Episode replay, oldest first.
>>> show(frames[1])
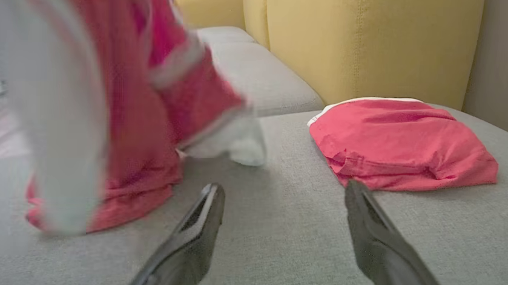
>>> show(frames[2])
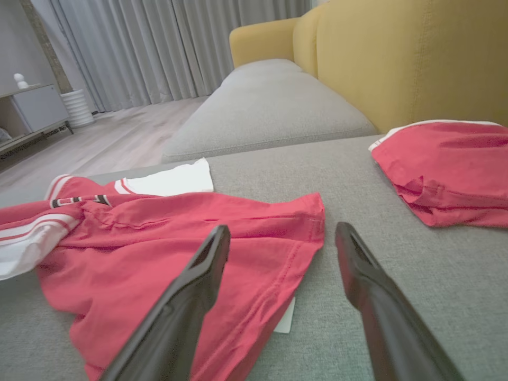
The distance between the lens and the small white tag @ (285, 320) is 166 mm.
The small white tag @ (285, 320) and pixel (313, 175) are 194 mm apart.
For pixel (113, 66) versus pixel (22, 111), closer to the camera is pixel (22, 111).
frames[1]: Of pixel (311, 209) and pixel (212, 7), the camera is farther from pixel (212, 7).
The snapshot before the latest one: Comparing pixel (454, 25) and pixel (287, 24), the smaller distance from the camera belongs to pixel (454, 25).
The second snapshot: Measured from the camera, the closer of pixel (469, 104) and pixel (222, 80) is pixel (469, 104).
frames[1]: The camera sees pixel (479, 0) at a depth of 582 mm.
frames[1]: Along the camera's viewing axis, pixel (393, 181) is 275 mm out.
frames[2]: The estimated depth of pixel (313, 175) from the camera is 320 mm.
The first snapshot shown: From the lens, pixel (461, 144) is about 287 mm away.
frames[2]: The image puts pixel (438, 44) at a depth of 466 mm.
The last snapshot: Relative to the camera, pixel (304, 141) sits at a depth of 617 mm.
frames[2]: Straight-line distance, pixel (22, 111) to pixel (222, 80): 2139 mm.
